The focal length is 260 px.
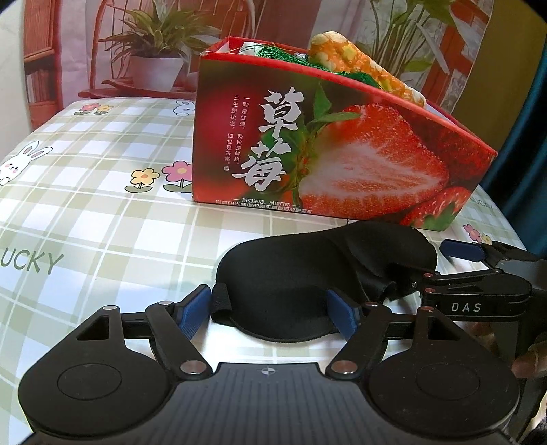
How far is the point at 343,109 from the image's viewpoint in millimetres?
156

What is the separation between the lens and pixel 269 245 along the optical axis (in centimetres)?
17.1

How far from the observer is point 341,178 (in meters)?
0.20

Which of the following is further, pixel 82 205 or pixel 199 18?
pixel 199 18

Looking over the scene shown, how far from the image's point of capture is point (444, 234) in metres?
0.26

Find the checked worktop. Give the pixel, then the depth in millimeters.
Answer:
(103, 219), 179 millimeters

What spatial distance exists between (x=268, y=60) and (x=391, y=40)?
1.469 ft

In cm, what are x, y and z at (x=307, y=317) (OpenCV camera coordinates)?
(2.3, 5.3, 13.9)

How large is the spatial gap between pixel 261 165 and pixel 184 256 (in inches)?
3.50

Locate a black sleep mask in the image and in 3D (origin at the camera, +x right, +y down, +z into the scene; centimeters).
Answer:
[308,277], at (2.6, 3.2, 15.6)

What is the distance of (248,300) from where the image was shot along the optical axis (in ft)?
0.46

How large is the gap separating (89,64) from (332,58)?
2.033ft

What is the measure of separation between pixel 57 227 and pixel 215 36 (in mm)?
470

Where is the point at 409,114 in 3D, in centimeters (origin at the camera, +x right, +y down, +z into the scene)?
(10.8, -8.5, 15.7)

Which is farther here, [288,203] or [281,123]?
[288,203]

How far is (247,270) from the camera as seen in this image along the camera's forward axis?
154mm

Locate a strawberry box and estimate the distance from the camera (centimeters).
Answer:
[342,151], 18.1 centimeters

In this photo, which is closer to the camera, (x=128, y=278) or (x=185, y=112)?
(x=128, y=278)

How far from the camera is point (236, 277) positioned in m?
0.15

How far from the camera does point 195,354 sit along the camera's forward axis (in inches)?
2.51
